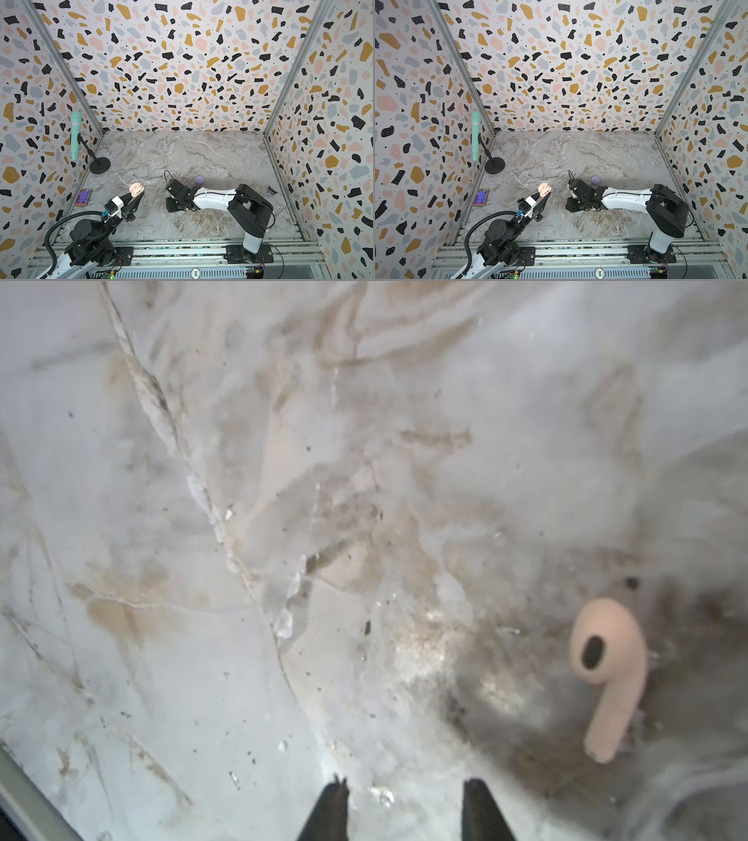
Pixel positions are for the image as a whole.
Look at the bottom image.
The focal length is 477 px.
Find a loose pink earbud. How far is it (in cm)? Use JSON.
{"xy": [612, 675], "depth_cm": 10.1}
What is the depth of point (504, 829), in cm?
7.8
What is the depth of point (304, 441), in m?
0.130
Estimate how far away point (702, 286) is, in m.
0.088
